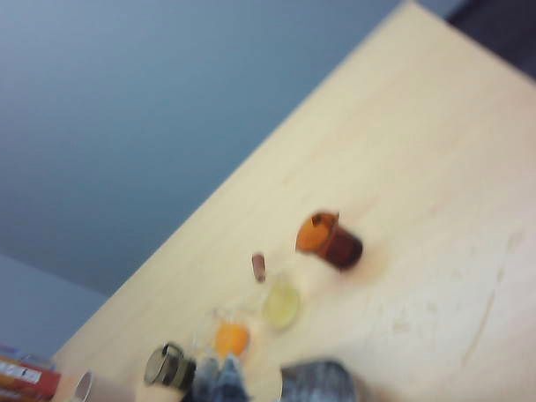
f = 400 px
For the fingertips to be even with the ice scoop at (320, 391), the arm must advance 180 millimetres.
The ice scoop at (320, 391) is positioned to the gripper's right.
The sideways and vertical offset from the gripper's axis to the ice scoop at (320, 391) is 65 millimetres to the right and 272 millimetres down.
